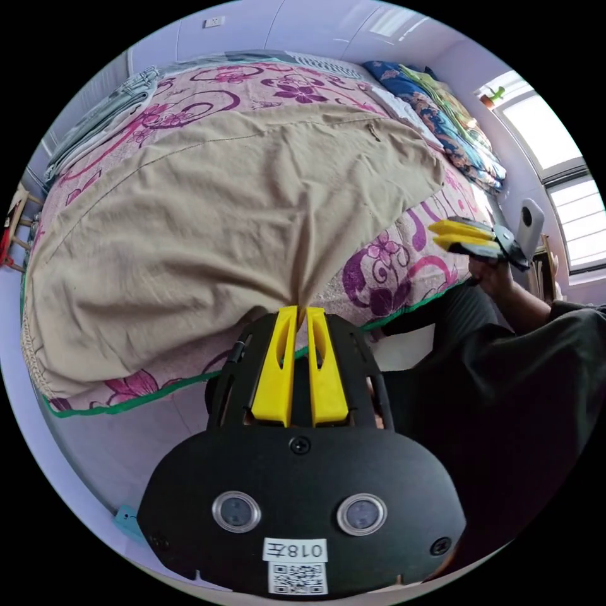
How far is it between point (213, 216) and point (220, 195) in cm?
3.4

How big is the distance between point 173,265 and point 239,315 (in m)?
0.104

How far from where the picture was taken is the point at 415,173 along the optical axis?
1.123 ft

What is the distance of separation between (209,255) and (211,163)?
5.79 inches

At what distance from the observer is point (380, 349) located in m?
0.984

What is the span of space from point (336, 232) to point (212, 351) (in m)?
0.249

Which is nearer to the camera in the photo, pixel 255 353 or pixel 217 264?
pixel 255 353

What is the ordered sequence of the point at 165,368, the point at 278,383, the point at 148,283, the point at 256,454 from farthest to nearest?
the point at 165,368, the point at 148,283, the point at 278,383, the point at 256,454

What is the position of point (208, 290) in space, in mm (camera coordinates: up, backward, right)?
(22, -199, -119)

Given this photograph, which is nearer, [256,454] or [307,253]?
[256,454]

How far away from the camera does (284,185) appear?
22.6cm

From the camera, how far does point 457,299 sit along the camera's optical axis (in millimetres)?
463

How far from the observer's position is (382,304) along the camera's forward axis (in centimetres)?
30.9

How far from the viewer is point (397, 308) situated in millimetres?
341

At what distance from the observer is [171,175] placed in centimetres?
15.8

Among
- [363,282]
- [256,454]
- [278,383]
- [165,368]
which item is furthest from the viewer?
[363,282]

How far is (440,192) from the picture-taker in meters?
0.404

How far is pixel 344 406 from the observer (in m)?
0.063

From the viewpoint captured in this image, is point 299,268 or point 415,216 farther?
point 415,216

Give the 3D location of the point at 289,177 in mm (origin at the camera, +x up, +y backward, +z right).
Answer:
(202, -230, -24)

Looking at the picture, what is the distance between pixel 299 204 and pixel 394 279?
0.703ft

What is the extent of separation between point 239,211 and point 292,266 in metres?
0.103

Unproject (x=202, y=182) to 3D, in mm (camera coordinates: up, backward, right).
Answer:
(170, -181, -140)
